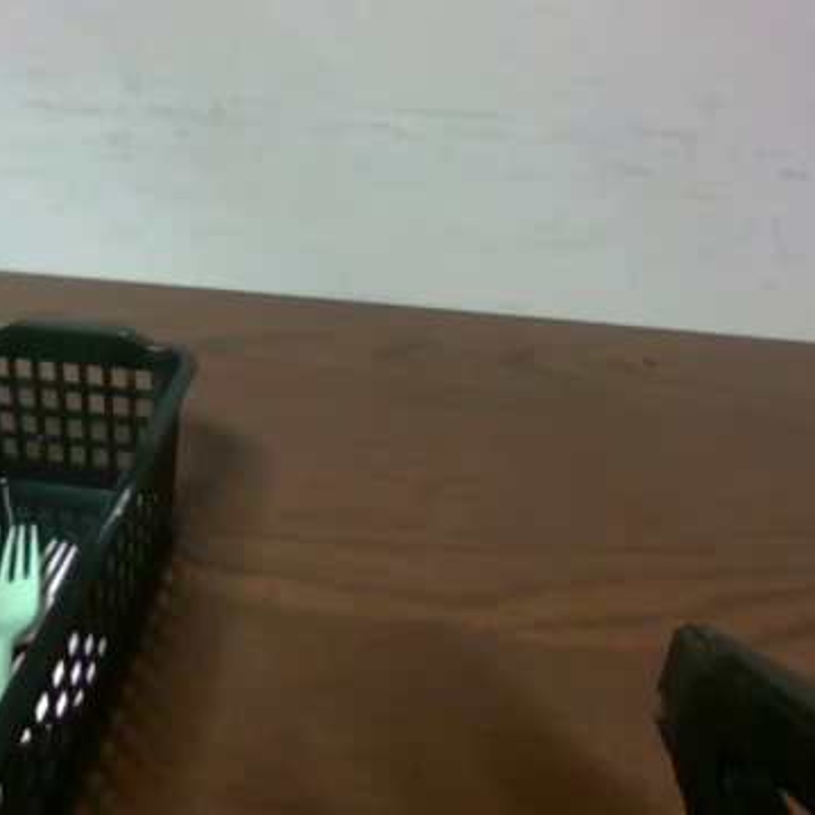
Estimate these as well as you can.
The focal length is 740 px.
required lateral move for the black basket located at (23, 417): left
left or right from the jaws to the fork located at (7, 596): left
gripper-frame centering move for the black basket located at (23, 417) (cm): 14.6 left / 8.8 down
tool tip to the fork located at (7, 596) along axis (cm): 17.2
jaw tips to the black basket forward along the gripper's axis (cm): 26.0
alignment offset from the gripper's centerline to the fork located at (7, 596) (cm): 12.7 left / 12.9 down
